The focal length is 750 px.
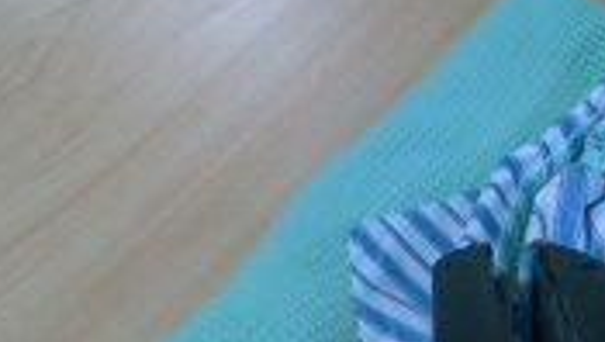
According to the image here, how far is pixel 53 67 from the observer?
283 mm

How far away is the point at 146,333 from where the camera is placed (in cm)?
20.7

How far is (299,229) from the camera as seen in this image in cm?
20.2

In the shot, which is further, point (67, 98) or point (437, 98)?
point (67, 98)

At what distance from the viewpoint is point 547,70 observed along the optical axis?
0.705 ft

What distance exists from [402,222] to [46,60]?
0.538 feet

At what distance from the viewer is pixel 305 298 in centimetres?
18.8

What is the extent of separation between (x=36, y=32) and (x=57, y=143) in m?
0.057

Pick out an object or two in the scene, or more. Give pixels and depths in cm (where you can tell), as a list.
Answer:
- striped cloth (599, 191)
- green towel (302, 323): 18.5 cm

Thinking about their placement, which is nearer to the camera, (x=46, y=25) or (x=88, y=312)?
(x=88, y=312)

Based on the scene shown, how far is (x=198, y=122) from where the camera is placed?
0.249 meters

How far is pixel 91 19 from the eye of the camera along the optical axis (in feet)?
0.962

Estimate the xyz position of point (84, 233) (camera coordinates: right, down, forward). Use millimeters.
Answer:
(-62, 19, 234)

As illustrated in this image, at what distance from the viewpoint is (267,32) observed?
266 millimetres

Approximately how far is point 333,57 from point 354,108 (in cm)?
2.4

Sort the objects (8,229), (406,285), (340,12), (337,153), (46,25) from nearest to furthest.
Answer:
(406,285) < (337,153) < (8,229) < (340,12) < (46,25)

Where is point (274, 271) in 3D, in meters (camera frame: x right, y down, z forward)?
(-0.007, 0.026, 0.195)

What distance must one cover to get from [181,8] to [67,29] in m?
0.042
